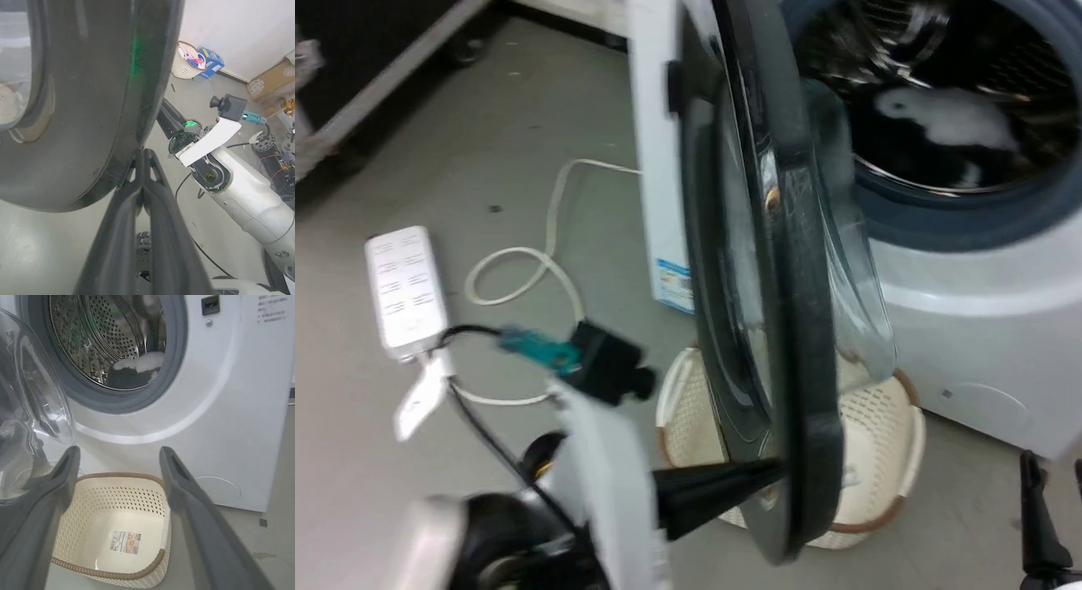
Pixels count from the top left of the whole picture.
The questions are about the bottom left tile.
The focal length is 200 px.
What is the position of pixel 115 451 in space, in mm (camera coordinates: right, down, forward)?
(-88, 24, 541)

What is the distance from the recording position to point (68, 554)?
1.659 feet

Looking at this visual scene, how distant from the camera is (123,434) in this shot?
0.508 m

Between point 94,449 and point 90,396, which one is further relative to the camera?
point 94,449

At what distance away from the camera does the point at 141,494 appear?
1.841ft

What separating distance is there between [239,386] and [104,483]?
0.414m

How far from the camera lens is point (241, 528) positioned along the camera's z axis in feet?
1.750

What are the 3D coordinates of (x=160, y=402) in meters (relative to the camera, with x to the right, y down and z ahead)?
(0.025, -0.080, 0.415)

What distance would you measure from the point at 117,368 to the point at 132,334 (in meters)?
0.235

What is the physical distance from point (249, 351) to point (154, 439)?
9.60 inches

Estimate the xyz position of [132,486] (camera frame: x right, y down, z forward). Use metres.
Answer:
(-0.043, 0.121, 0.555)

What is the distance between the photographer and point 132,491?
56.7 cm

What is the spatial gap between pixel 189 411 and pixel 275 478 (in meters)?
0.387

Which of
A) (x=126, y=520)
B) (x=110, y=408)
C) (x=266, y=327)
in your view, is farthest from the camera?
(x=126, y=520)

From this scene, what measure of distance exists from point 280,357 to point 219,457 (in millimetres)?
213

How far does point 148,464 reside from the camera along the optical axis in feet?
1.751

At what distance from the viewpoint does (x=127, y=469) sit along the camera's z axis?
0.578 m

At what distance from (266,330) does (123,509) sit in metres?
0.538

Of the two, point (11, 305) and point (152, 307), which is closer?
point (11, 305)

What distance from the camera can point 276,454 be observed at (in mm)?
393

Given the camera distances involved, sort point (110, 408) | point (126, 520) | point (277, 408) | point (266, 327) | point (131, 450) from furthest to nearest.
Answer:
1. point (126, 520)
2. point (131, 450)
3. point (110, 408)
4. point (277, 408)
5. point (266, 327)

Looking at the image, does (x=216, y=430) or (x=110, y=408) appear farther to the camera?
(x=110, y=408)

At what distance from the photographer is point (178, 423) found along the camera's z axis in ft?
1.402
